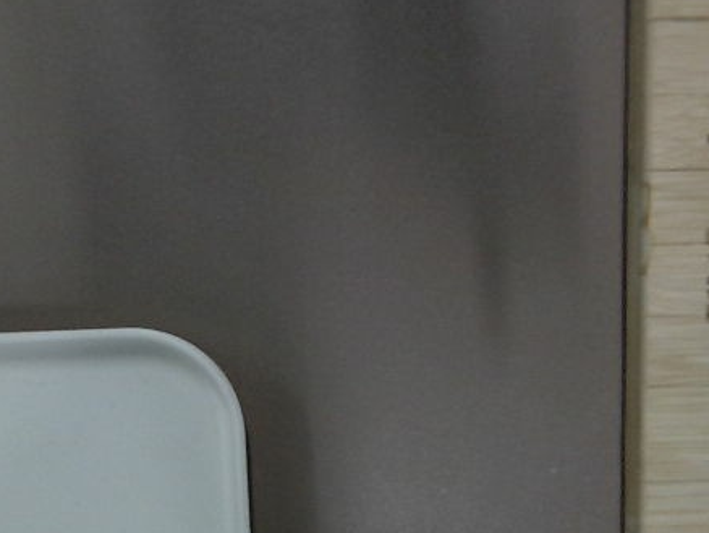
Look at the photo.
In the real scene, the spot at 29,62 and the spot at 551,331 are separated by 7.5 inches, point to point.
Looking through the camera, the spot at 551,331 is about 9.8 inches away.
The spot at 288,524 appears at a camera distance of 10.0 inches.
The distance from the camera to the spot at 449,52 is 9.6 inches.
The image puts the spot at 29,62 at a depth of 9.6 inches.
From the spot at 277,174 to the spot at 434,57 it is 2.5 inches.
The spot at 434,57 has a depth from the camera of 9.6 inches.
